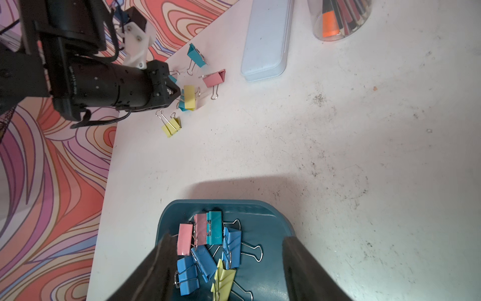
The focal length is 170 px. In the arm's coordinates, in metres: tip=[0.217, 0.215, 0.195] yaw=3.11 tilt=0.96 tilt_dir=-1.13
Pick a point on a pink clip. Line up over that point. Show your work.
Pink clip: at (184, 238)
Where the gripper would land: (304, 230)
Offset right in the picture ≈ -0.213 m
Offset up in the picture ≈ -0.022 m
Picture right, in the arm's axes = (cos(yaw), sin(yaw)) = (cos(3.11), sin(3.11)) = (-1.000, 0.032)
Picture up, in the arm's axes = (-sin(yaw), cos(yaw)) = (-0.032, -1.000)
Move = offset right · picture right + offset up · picture up = -0.213 · (-1.000, 0.032) + (-0.022) · (-0.032, -1.000) = (0.214, 0.015) m
New position = tip + move = (0.217, 0.215) + (0.214, 0.015) = (0.431, 0.230) m
Distance to move = √(0.214² + 0.015²) = 0.215 m
Lined up to begin with (within 0.02 m)? 0.215 ≥ 0.02, so no
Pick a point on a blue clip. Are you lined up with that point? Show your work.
Blue clip: at (231, 243)
Where the gripper would land: (304, 230)
Offset right in the picture ≈ -0.110 m
Offset up in the picture ≈ -0.022 m
Picture right, in the arm's axes = (cos(yaw), sin(yaw)) = (cos(3.11), sin(3.11)) = (-1.000, 0.032)
Picture up, in the arm's axes = (-sin(yaw), cos(yaw)) = (-0.032, -1.000)
Move = offset right · picture right + offset up · picture up = -0.110 · (-1.000, 0.032) + (-0.022) · (-0.032, -1.000) = (0.111, 0.018) m
New position = tip + move = (0.217, 0.215) + (0.111, 0.018) = (0.328, 0.233) m
Distance to move = √(0.111² + 0.018²) = 0.112 m
Lined up (within 0.02 m)? 0.112 ≥ 0.02, so no
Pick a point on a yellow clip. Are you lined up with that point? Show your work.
Yellow clip: at (226, 275)
Where the gripper would land: (304, 230)
Offset right in the picture ≈ -0.123 m
Offset up in the picture ≈ -0.067 m
Picture right, in the arm's axes = (cos(yaw), sin(yaw)) = (cos(3.11), sin(3.11)) = (-1.000, 0.032)
Picture up, in the arm's axes = (-sin(yaw), cos(yaw)) = (-0.032, -1.000)
Move = offset right · picture right + offset up · picture up = -0.123 · (-1.000, 0.032) + (-0.067) · (-0.032, -1.000) = (0.125, 0.063) m
New position = tip + move = (0.217, 0.215) + (0.125, 0.063) = (0.342, 0.278) m
Distance to move = √(0.125² + 0.063²) = 0.140 m
Lined up (within 0.02 m)? 0.140 ≥ 0.02, so no
